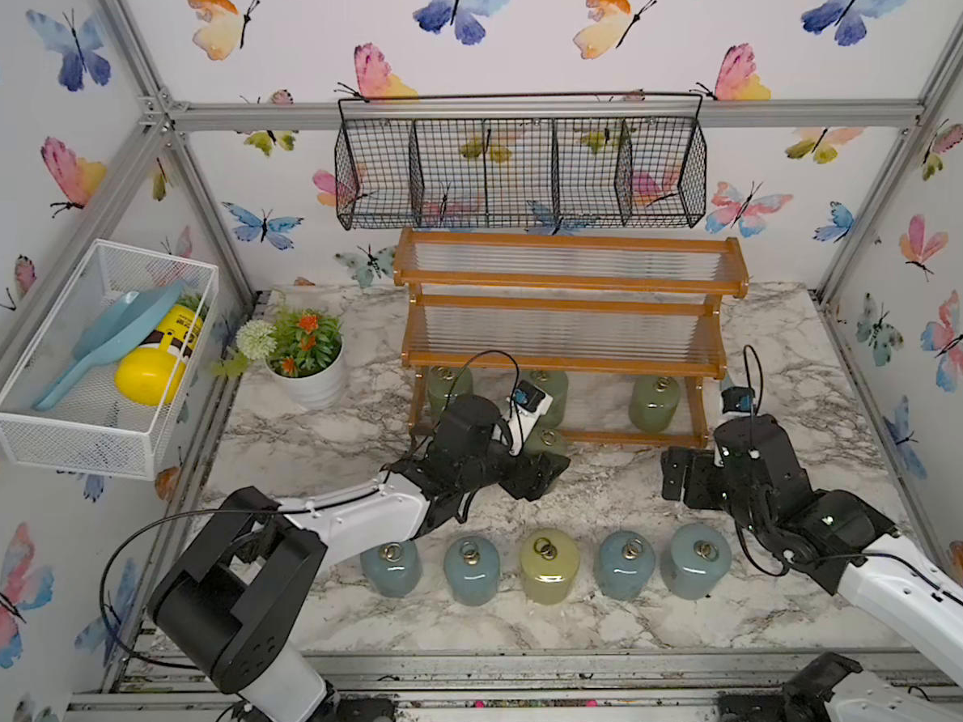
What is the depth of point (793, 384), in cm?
109.8
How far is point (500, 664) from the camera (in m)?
0.826
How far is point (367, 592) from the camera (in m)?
0.867
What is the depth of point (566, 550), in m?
0.809
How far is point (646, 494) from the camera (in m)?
0.962
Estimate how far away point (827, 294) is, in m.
1.245
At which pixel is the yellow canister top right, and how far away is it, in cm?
(550, 562), 80.5 cm
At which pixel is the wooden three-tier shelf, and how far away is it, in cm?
(619, 338), 116.5 cm
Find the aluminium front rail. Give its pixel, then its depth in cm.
(549, 711), 77.8 cm
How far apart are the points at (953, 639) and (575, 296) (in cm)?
86.4
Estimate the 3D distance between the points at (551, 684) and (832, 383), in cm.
71.5
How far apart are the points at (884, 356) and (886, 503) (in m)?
0.284
